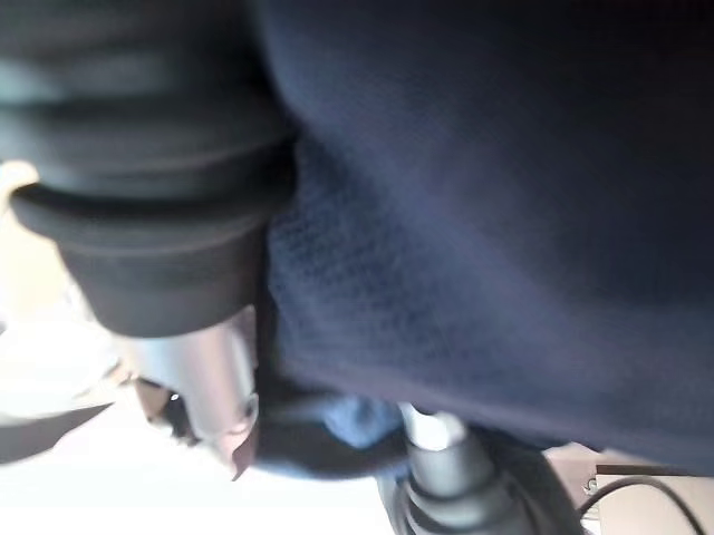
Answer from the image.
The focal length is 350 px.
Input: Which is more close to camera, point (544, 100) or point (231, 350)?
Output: point (544, 100)
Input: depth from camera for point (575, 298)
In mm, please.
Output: 61
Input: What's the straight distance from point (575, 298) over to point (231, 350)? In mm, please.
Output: 69
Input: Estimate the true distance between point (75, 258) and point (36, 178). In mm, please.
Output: 15
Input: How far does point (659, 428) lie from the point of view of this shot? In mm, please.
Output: 71
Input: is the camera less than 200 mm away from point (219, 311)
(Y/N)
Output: Y
